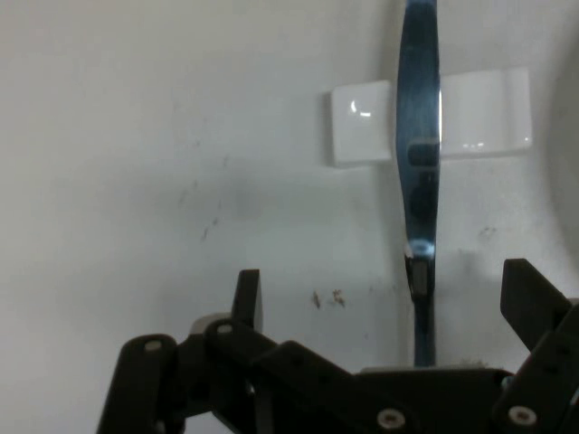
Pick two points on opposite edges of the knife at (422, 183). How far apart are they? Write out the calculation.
Actual span ≈ 1.4 cm
Edge pixels: (400, 183), (439, 183)
Span in the image = 439 - 400 = 39 px
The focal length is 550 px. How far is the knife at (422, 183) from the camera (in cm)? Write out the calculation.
Depth = focal length × actual span / span in the image = 550 × 1.4 / 39 = 19.7 cm
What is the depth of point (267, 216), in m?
0.24
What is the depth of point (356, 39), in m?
0.23
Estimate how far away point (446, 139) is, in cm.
20.5
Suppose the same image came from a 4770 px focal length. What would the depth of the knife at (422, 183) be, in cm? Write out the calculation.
Depth = focal length × actual span / span in the image = 4770 × 1.4 / 39 = 171.2 cm
